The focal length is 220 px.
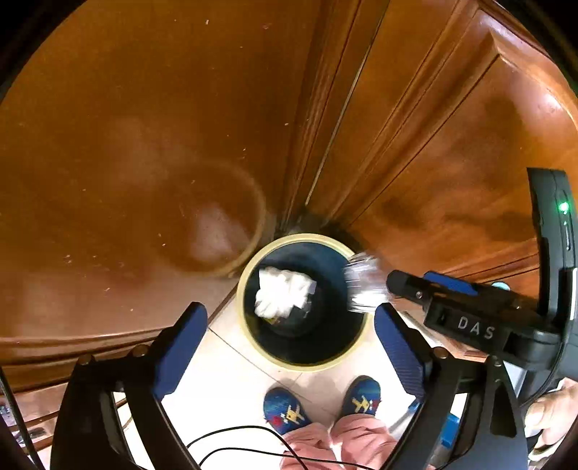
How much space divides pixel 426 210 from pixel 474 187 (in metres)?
0.082

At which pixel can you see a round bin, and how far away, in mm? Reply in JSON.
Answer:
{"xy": [328, 325], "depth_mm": 488}

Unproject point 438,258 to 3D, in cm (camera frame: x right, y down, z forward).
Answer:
(23.1, 2.3, 28.7)

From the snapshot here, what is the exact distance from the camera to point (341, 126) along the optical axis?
0.237 meters

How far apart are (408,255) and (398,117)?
0.239m

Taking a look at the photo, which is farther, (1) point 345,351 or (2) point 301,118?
(1) point 345,351

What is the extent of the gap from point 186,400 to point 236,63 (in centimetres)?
68.8

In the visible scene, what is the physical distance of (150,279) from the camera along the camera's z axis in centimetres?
13.0

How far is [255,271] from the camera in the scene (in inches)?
14.69

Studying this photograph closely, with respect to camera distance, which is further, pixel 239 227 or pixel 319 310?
pixel 319 310

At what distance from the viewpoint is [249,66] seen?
0.245ft

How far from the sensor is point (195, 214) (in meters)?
0.133

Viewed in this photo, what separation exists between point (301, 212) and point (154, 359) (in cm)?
45.5

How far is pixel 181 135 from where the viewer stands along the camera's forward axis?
3.02 inches

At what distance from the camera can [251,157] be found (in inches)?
5.67

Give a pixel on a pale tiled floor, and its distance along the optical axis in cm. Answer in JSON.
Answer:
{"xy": [223, 376], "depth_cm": 49.6}

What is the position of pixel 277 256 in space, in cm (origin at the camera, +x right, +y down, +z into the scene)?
(-2.1, 2.6, 44.1)

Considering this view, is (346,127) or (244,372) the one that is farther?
(244,372)

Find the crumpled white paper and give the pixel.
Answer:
[283, 296]

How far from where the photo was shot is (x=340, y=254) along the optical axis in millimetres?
380
